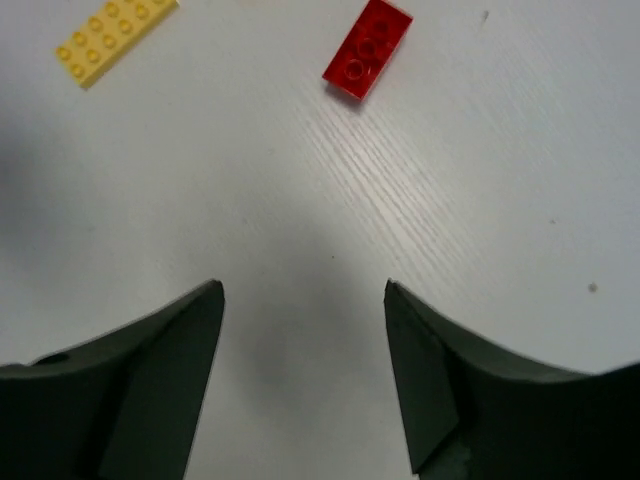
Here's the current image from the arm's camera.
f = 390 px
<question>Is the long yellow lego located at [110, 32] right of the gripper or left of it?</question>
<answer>left</answer>
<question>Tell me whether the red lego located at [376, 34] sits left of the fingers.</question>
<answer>No</answer>
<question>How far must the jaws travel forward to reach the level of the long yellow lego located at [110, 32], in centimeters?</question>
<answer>21.5</answer>
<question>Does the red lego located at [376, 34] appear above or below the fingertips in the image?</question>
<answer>Above</answer>
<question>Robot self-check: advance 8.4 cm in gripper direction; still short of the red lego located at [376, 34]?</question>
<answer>Yes</answer>
